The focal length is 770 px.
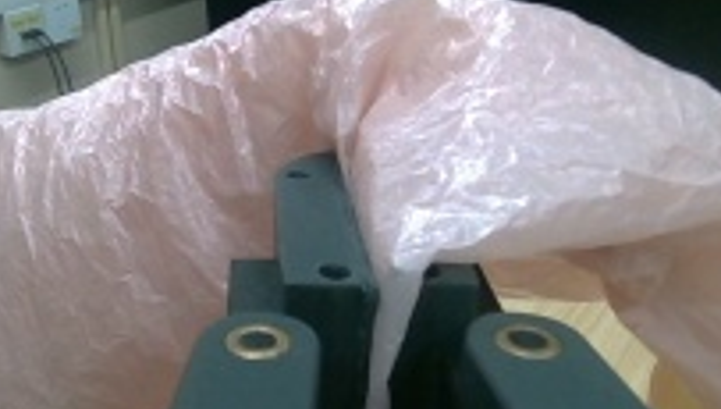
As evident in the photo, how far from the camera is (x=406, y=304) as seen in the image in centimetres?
8.5

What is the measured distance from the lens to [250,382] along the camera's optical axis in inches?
2.59

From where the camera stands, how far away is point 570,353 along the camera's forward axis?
74 millimetres

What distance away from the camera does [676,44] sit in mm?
1287

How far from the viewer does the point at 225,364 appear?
0.223 ft

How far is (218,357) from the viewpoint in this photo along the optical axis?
0.226 ft

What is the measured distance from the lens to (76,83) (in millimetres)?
1535

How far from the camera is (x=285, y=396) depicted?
65 millimetres

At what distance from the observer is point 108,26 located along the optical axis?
1.549m

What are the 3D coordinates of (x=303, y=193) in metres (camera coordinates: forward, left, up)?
(0.103, 0.008, 0.001)

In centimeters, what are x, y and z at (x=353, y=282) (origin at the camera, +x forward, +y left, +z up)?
(8.2, 0.1, -0.8)

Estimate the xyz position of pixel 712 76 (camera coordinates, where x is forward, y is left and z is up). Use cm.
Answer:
(128.0, -54.8, 20.3)
